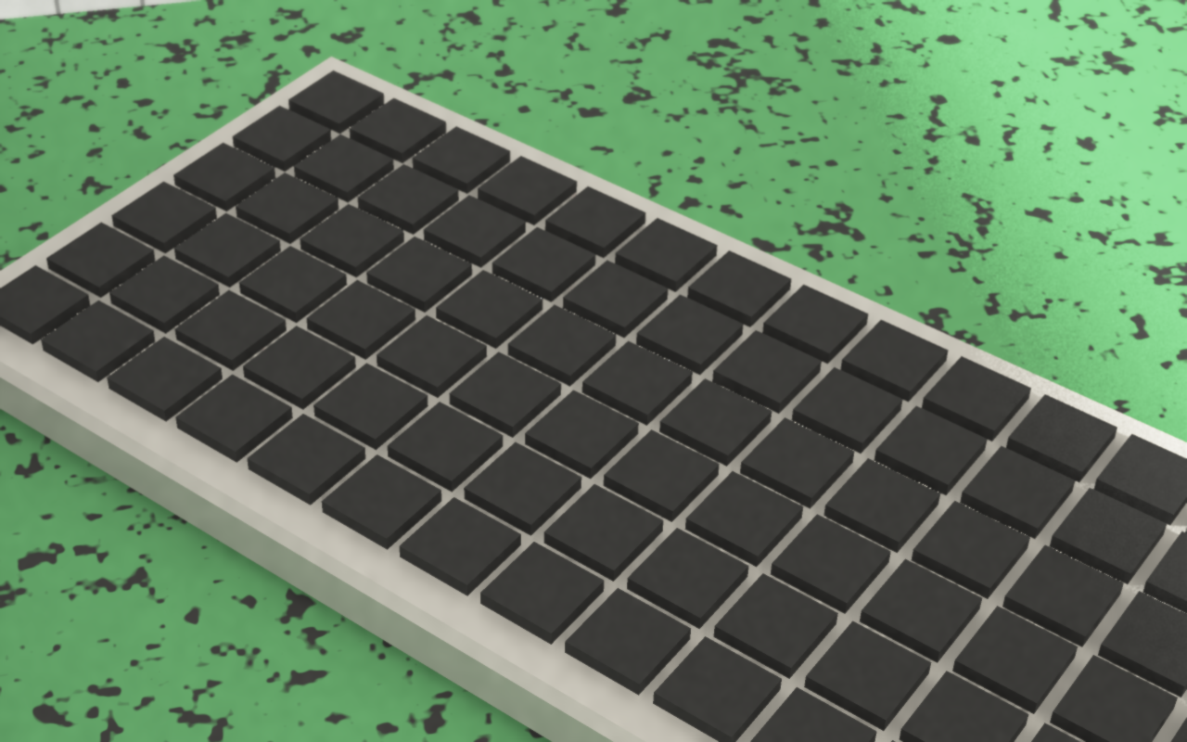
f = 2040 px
The camera is separated from the keyboard seen at column 601, row 444 by forty centimetres.
Between the point at column 719, row 502 and the point at column 1095, row 108, the one lying at greater depth is the point at column 1095, row 108.
Seen from the camera, the point at column 577, row 334 lies at a depth of forty-two centimetres.
In this image, the depth of the point at column 1110, row 456 is roughly forty centimetres.
